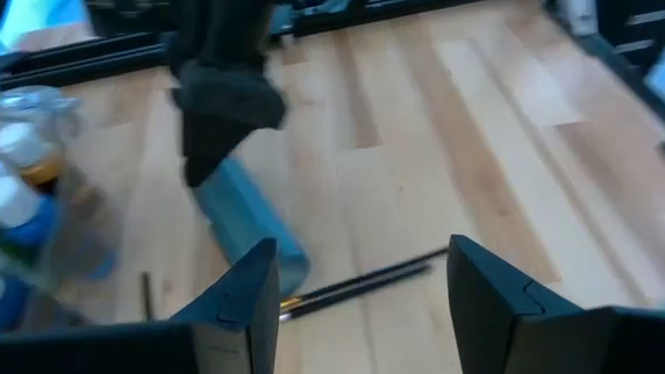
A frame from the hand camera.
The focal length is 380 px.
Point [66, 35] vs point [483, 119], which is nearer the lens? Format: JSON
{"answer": "point [483, 119]"}
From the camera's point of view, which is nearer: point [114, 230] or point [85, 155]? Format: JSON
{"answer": "point [114, 230]"}
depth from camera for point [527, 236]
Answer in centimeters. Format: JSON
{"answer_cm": 27.2}
